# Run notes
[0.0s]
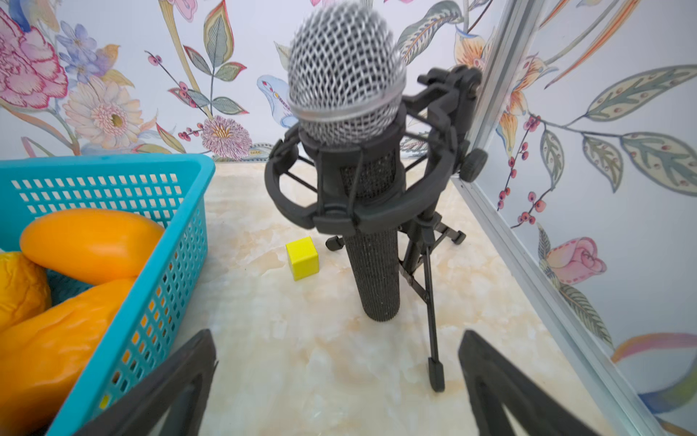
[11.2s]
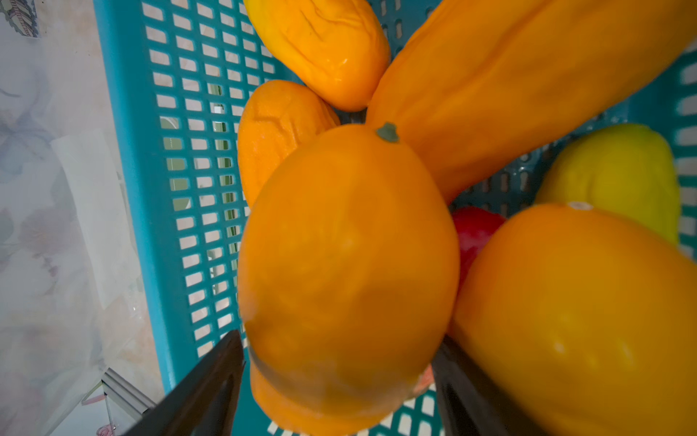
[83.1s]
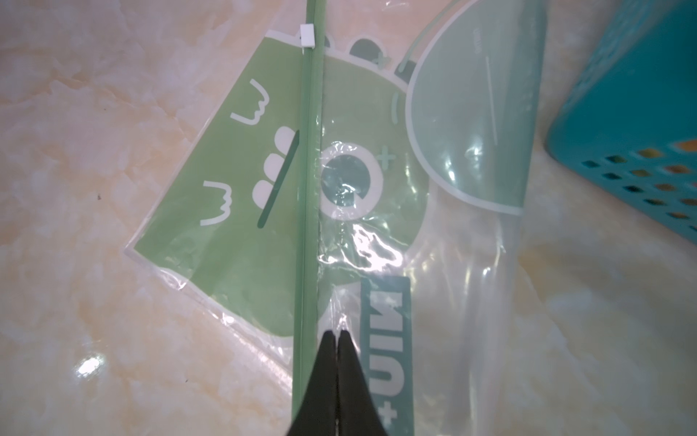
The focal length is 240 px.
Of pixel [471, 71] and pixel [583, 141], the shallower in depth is pixel [583, 141].
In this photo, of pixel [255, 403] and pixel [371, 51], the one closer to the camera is pixel [255, 403].
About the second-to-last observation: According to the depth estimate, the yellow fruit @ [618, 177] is 8.5 centimetres from the camera.
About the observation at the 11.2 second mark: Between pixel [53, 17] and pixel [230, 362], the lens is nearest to pixel [230, 362].
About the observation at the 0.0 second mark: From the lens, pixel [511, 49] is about 38.2 centimetres away.
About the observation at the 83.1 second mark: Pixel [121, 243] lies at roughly 14.7 centimetres from the camera.
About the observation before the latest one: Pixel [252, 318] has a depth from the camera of 7.7 centimetres.
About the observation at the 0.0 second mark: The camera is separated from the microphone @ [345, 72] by 9.0 centimetres.
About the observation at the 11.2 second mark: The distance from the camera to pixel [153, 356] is 39.3 centimetres.
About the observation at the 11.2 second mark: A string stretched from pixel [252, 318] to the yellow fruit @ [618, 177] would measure 13.3 centimetres.
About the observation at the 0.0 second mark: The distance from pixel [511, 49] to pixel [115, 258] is 56.9 centimetres.
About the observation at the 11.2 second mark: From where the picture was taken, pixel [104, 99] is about 33.8 centimetres away.
